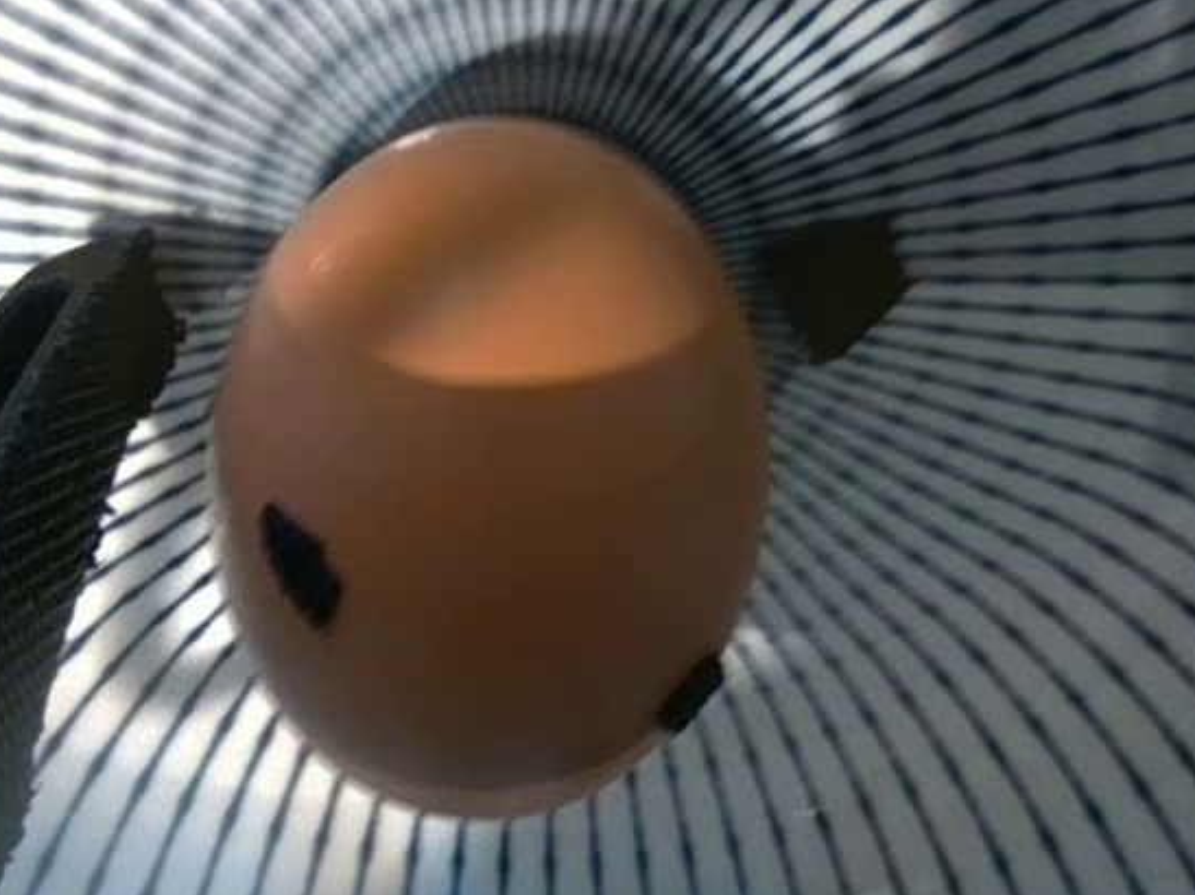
the egg at (492, 470) physical width (cm) = 4
